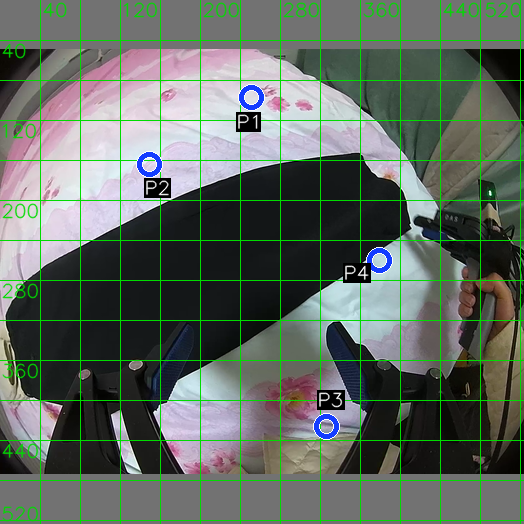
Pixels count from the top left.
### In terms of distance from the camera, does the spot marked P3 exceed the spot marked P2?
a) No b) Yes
a

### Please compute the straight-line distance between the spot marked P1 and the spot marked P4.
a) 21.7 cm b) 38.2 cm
b

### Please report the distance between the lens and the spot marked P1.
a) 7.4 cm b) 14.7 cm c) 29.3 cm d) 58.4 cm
c

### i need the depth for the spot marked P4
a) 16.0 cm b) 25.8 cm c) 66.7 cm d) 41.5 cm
b

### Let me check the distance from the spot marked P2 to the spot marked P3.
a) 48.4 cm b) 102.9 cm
a

